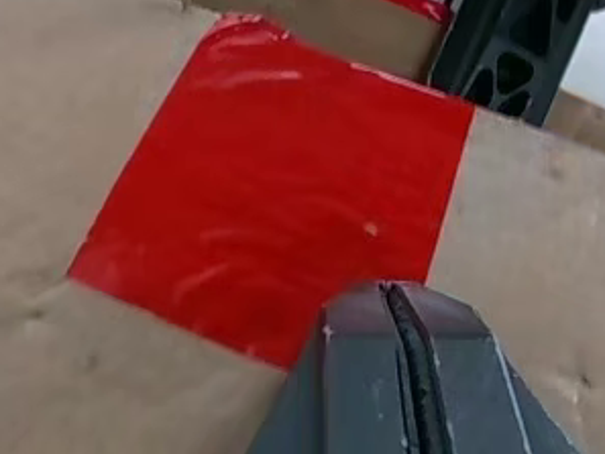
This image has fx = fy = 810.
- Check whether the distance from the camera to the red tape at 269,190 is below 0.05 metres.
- No.
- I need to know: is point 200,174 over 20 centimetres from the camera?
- No.
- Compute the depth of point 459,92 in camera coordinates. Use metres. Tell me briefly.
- The estimated depth of point 459,92 from the camera is 0.14 metres.
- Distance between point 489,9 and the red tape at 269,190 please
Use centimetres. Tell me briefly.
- The direct distance between point 489,9 and the red tape at 269,190 works out to 6 centimetres.
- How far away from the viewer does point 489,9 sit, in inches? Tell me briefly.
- The distance from the camera to point 489,9 is 6 inches.
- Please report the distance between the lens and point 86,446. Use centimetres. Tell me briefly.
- The z-distance from the camera to point 86,446 is 9 centimetres.
